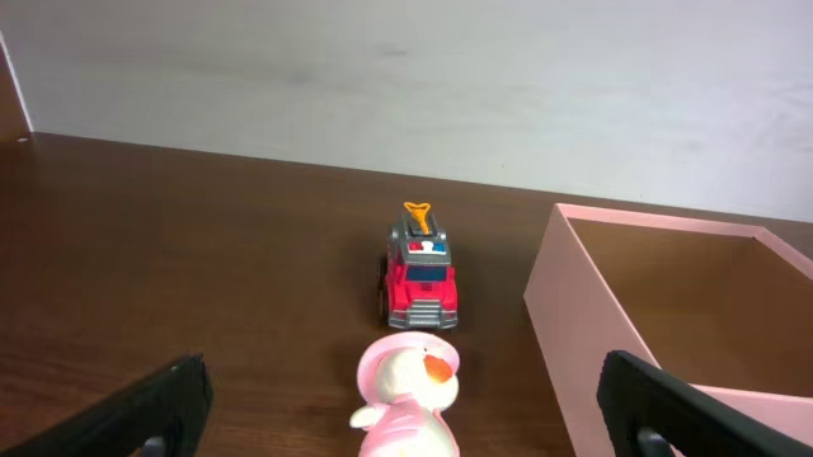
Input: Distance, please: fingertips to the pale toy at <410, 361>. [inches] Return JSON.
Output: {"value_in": 6.4}
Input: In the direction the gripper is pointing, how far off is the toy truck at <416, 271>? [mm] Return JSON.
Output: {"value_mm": 197}
